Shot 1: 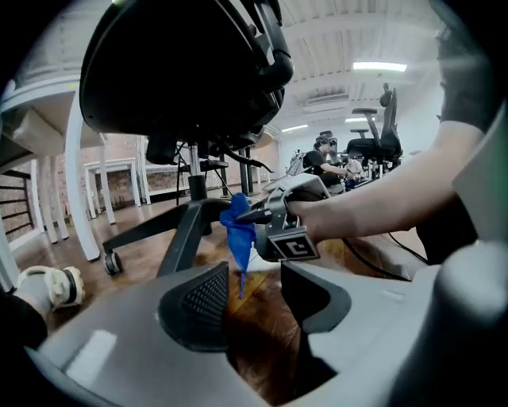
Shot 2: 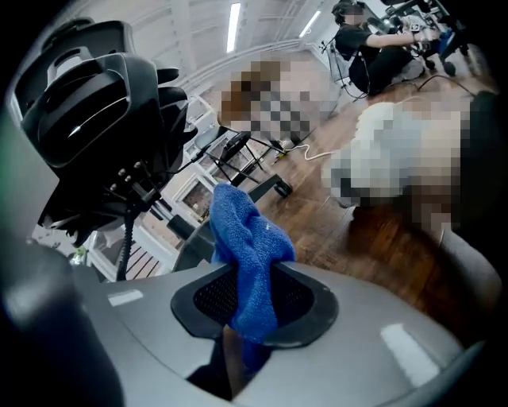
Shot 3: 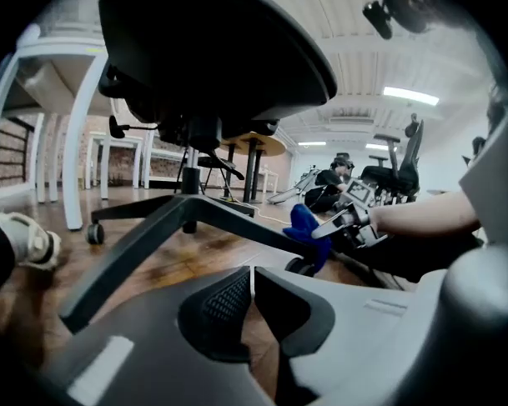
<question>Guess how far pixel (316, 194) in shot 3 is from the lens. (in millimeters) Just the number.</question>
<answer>1447</answer>
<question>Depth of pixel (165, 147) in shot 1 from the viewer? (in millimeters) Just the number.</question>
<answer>216</answer>
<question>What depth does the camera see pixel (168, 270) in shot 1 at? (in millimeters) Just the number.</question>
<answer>127</answer>
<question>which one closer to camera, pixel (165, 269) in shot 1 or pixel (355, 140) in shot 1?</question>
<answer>pixel (165, 269) in shot 1</answer>
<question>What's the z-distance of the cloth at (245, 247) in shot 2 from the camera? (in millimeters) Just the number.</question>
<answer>96</answer>
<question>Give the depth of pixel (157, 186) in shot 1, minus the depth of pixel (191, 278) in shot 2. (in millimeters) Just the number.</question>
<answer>2030</answer>
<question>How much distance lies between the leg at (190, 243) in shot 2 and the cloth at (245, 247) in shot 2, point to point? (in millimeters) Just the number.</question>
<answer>262</answer>
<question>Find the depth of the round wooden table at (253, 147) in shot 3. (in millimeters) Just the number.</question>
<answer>1398</answer>
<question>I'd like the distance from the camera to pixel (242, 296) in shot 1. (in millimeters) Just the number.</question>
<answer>198</answer>
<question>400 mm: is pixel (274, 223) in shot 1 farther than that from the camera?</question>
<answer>No.</answer>
